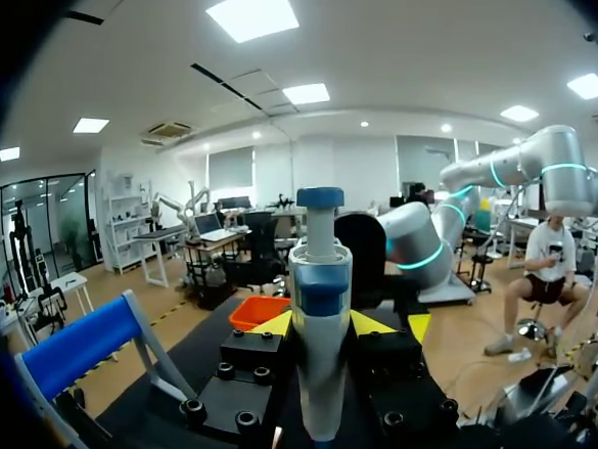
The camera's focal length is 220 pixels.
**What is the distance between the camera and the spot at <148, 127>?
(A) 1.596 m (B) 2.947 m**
B

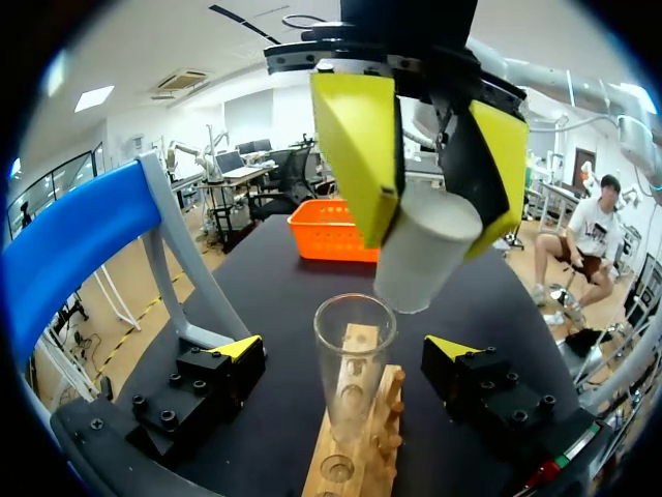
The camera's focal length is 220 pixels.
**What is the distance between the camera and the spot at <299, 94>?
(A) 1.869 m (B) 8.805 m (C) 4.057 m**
C

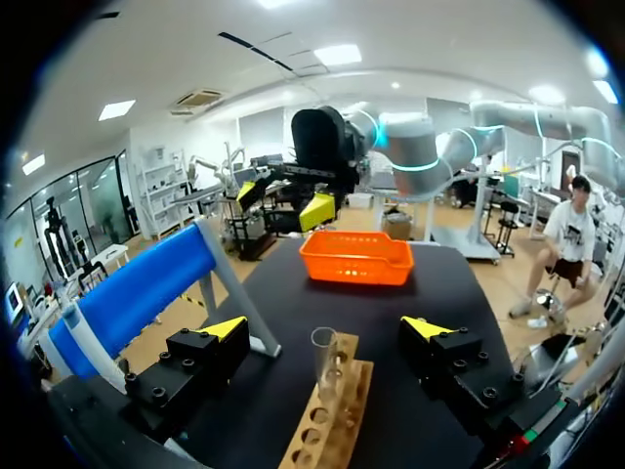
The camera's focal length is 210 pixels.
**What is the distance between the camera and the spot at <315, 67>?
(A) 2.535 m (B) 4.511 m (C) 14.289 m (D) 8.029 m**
A

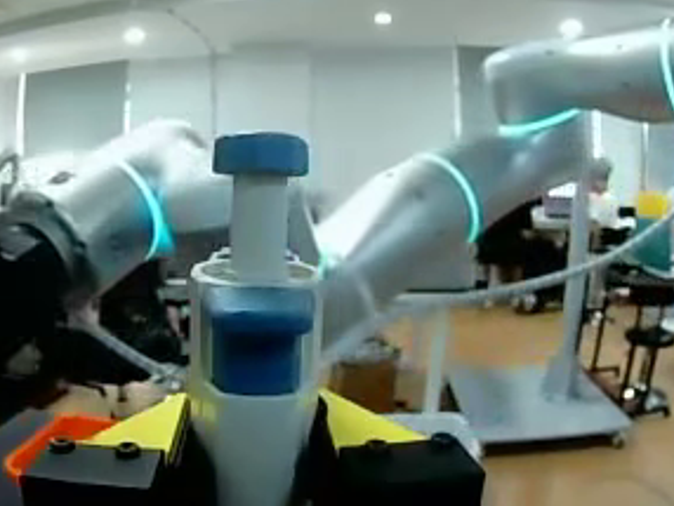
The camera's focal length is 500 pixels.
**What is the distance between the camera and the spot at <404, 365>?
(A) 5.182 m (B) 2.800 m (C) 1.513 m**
B

